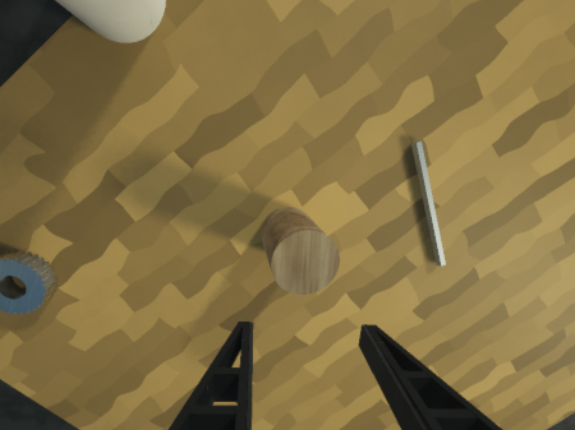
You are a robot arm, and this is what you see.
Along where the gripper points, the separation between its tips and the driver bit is 8.2cm.
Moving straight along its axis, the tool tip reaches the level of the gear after 6.2cm.
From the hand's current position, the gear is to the left.
